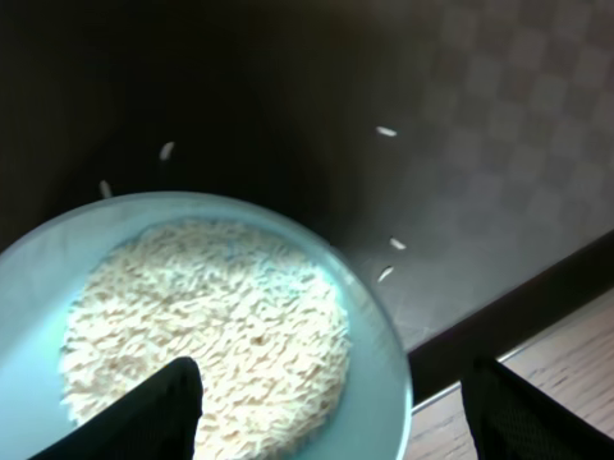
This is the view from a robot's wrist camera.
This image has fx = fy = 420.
Operator: Is it more than 7 centimeters from the camera to pixel (292, 145)? Answer yes or no.
Robot: Yes.
Operator: Please give distance of pixel (504, 139) from pixel (229, 431). (Unit: centimeters) Digits only.
Robot: 13.9
Operator: Please determine how far apart pixel (315, 281) and pixel (292, 145) are. (Unit: centimeters) Digits only.
Robot: 4.7
Operator: Camera-to-pixel (45, 28) range? (Unit: centimeters) Digits only.
Robot: 13.2
Operator: Compute the norm of the vector from pixel (129, 235) to pixel (45, 28). (Unit: centimeters) Digits only.
Robot: 6.8
Operator: Find the distance between pixel (315, 281) and the camera. (Unit: centimeters) Digits only.
Robot: 14.2
